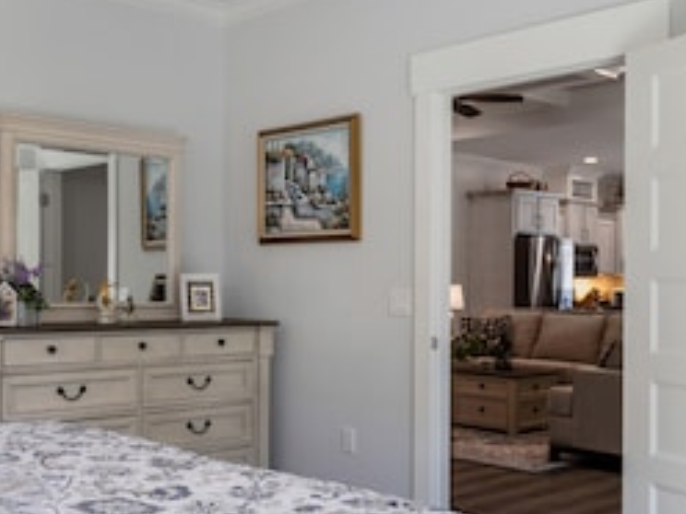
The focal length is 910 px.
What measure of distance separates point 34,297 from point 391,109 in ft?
6.01

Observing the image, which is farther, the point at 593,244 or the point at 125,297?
the point at 593,244

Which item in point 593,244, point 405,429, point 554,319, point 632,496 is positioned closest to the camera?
point 632,496

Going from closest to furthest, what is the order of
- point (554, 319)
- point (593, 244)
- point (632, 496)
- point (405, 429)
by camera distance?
1. point (632, 496)
2. point (405, 429)
3. point (554, 319)
4. point (593, 244)

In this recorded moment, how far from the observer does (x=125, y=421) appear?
12.9ft

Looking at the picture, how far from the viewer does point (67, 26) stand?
4242 millimetres

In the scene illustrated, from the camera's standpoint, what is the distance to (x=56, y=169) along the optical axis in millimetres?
4204

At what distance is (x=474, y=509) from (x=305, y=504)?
3.22 meters

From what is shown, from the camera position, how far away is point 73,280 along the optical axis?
4287 millimetres

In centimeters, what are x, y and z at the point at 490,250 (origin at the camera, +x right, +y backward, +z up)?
(149, -973, 8)

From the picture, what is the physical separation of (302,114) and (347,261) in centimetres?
79

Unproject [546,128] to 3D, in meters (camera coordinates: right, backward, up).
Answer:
(1.77, -8.42, 1.15)

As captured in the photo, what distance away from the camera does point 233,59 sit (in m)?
4.93

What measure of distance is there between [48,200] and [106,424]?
43.3 inches

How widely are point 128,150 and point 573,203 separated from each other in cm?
728

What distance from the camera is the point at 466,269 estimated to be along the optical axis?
9802mm

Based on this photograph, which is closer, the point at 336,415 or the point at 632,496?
the point at 632,496

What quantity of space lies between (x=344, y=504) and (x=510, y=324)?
243 inches

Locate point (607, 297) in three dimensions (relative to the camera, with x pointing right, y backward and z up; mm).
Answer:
(2820, -10429, -431)

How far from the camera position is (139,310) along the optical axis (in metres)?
4.54

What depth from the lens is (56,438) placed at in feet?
7.51

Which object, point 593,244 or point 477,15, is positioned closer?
point 477,15

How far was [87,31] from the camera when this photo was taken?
432 cm
